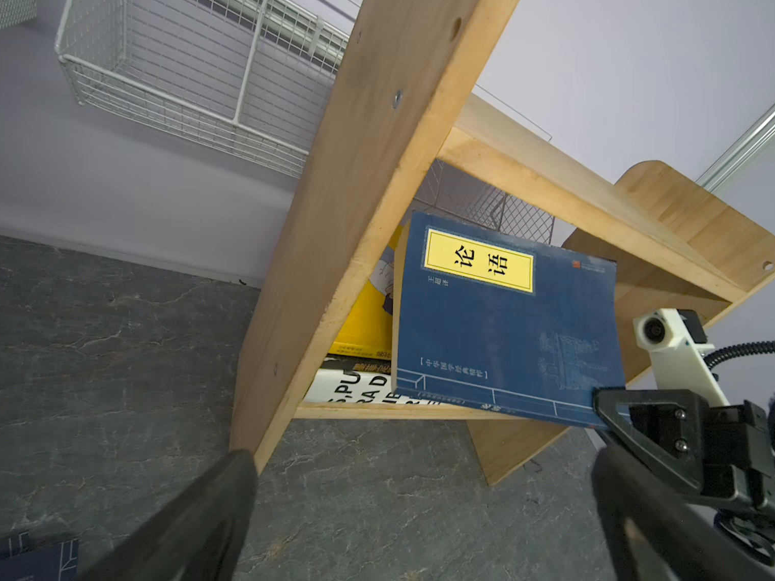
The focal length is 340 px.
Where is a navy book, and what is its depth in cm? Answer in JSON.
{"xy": [505, 338], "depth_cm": 24.5}
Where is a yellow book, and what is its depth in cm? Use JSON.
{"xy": [362, 338], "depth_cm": 25.0}
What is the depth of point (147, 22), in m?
0.366
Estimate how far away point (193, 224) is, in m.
0.533
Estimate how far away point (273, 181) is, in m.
0.530
